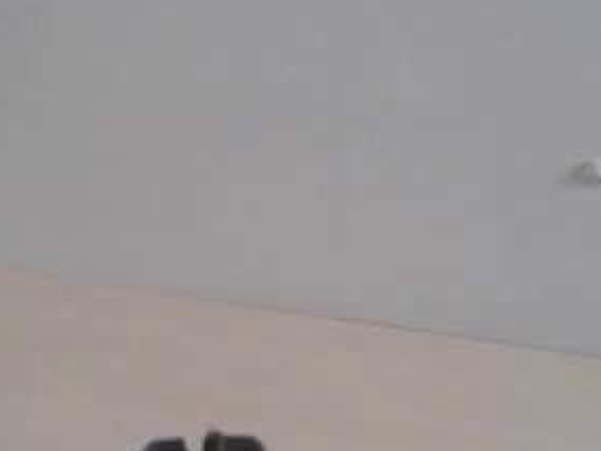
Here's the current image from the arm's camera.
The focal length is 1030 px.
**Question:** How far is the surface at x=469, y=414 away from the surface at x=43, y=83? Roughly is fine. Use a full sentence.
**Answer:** The real-world distance between the surface at x=469, y=414 and the surface at x=43, y=83 is approximately 0.33 m.

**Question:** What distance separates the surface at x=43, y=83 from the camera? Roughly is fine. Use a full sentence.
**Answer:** Relative to the camera, the surface at x=43, y=83 sits at a depth of 0.65 m.

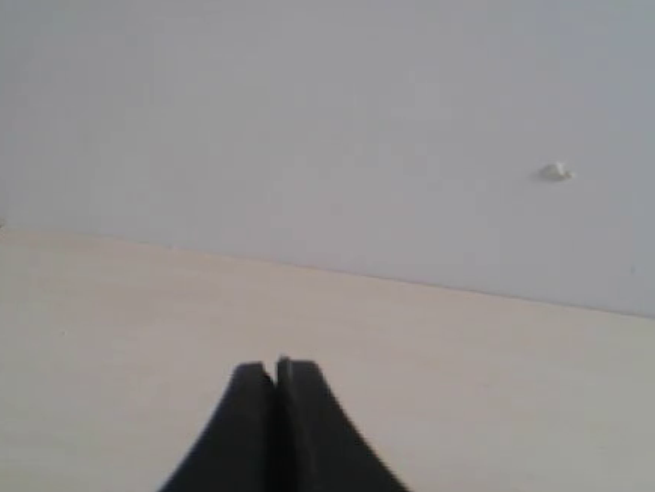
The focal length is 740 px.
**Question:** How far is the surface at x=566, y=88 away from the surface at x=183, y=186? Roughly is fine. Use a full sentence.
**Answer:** The real-world distance between the surface at x=566, y=88 and the surface at x=183, y=186 is approximately 0.34 m.

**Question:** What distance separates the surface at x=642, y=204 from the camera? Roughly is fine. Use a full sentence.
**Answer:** Relative to the camera, the surface at x=642, y=204 sits at a depth of 0.66 m.

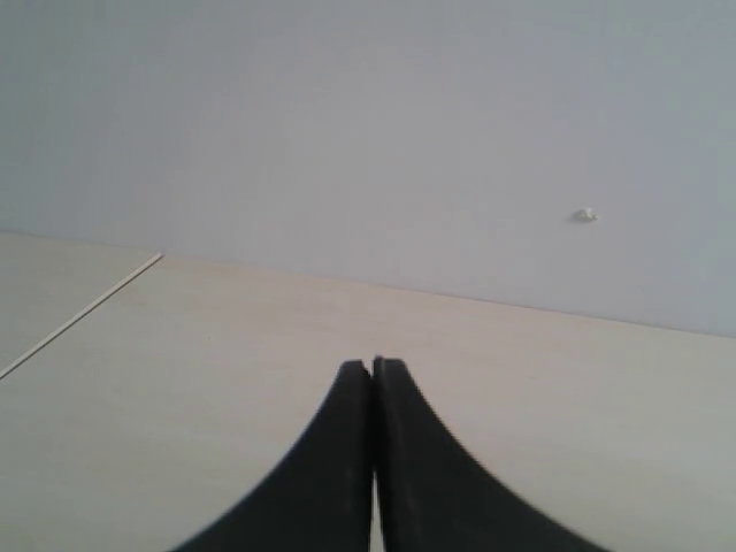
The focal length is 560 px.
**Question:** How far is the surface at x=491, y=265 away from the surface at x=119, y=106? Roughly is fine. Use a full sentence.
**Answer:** The real-world distance between the surface at x=491, y=265 and the surface at x=119, y=106 is approximately 0.48 m.

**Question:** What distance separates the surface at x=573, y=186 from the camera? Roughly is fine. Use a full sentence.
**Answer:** Relative to the camera, the surface at x=573, y=186 sits at a depth of 0.62 m.

